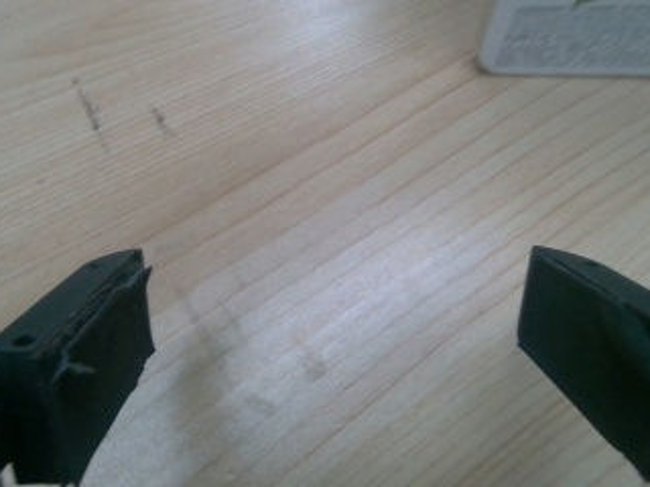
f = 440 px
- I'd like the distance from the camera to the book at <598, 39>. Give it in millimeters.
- approx. 156 millimeters
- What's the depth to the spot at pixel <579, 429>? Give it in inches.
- approx. 4.4 inches
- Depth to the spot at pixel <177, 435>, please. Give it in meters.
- approx. 0.108 meters
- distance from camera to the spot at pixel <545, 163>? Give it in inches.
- approx. 5.8 inches
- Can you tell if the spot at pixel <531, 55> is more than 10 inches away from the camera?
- no
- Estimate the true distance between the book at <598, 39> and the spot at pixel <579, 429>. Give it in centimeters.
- approx. 12.6 centimeters
